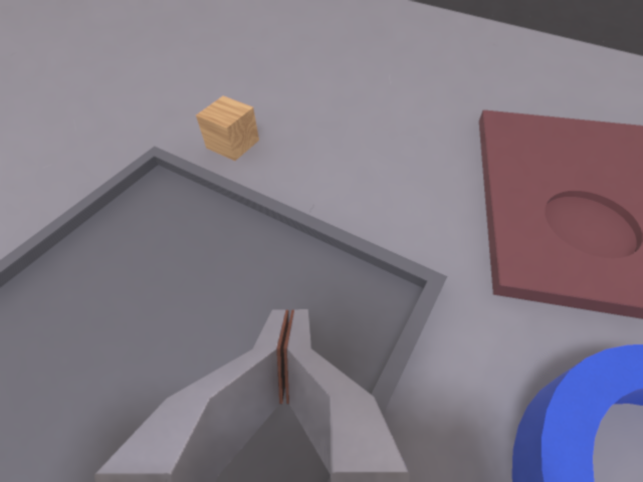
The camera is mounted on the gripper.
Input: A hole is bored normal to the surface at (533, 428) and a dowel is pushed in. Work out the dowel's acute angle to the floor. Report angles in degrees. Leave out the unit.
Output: 0
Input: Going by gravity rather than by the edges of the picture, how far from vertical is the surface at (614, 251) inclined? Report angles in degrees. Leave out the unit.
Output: 90
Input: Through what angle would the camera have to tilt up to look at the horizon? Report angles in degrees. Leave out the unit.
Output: 52
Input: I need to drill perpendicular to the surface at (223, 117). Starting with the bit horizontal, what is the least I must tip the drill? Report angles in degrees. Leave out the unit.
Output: 90
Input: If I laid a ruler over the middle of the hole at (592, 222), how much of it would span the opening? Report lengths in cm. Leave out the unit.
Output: 4.6
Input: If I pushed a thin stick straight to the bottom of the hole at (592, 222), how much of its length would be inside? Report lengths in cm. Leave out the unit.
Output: 0.5
